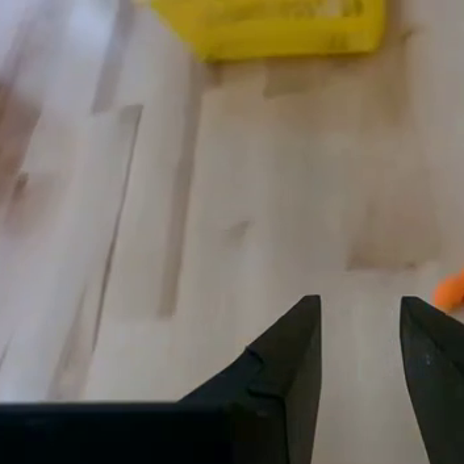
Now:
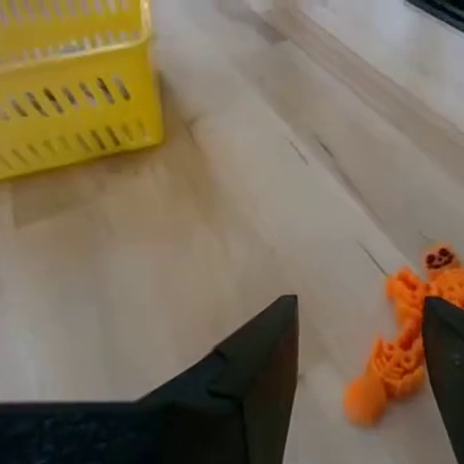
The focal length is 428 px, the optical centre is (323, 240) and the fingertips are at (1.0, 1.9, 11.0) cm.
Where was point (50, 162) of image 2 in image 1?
[296, 50]
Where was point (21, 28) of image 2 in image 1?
out of view
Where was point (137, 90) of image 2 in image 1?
[368, 3]
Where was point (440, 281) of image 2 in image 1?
out of view
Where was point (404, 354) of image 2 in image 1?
out of view
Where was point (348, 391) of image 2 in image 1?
[441, 286]
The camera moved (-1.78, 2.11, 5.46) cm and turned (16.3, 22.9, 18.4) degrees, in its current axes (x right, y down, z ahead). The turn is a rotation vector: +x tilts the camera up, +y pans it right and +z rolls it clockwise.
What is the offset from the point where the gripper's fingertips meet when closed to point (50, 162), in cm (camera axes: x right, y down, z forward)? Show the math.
Match in image 1: (296, 50)
Lens distortion: small
Corrected for the turn = (296, 50) rotated by (-16.3, -22.9, -18.4) degrees = (76, 214)
Parallax in y = 214 − 162 = 52 px
Pixels from centre = 214 − 240 = -26 px
Depth = (focal length × move down − pixels from centre × move ahead) ÷ parallax = (428 × 2.11 − (-26) × 5.46) ÷ 52 = (903.08 − (-141.96)) ÷ 52 = 1045.04 ÷ 52 = 20.1 cm
Right of the camera ≈ -13.0 cm
Down from the camera ≈ -3.7 cm
From the fingertips = (right, down, depth) − fingertips = (-13.0, -3.7, 20.1) − (1.0, 1.9, 11.0) = (-14.0, -5.6, 9.1) cm
If I closed now, would that point be between the fingertips? no
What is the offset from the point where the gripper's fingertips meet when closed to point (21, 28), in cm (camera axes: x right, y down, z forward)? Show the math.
Match in image 1: out of view, so can't triangulate
Depth by eye ≈ 23.8 cm
Right of the camera ≈ -17.0 cm
Down from the camera ≈ -12.0 cm
From the fingertips = (right, down, depth) − fingertips = (-17.0, -12.0, 23.8) − (1.0, 1.9, 11.0) = (-18.0, -13.9, 12.8) cm
If I closed now, would that point be between the fingertips? no
